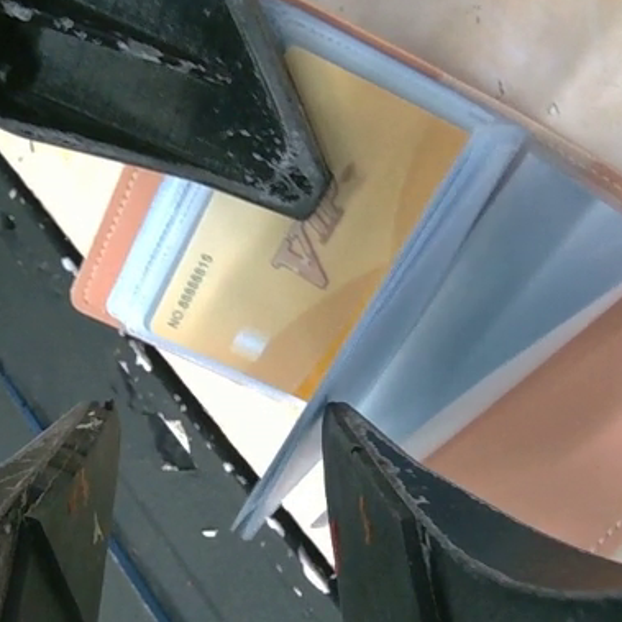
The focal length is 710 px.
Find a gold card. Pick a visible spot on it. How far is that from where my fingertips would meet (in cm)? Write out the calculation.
Where the fingertips would meet: at (214, 416), depth ~ 14.9 cm
Gold card: at (278, 279), depth ~ 18.1 cm
Ahead = object depth - fingertip depth = 18.1 - 14.9 = 3.2 cm
Right of the fingertips ~ 1.5 cm
Down from the fingertips ~ -3.0 cm
Straight-line distance = sqrt(ahead**2 + right**2 + down**2) = sqrt(3.2**2 + 1.5**2 + (-3.0)**2) = 4.6 cm
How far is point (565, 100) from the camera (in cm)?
16.7
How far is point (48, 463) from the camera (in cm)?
10.5
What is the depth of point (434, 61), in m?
0.186
